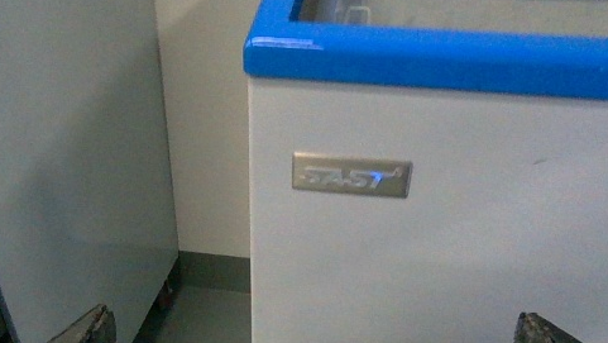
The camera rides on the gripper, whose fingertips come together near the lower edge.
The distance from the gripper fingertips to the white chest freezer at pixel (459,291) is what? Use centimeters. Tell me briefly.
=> I estimate 27.8cm.
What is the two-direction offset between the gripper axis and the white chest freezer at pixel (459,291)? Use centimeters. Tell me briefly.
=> Move the gripper 12.4cm to the right and 14.8cm down.
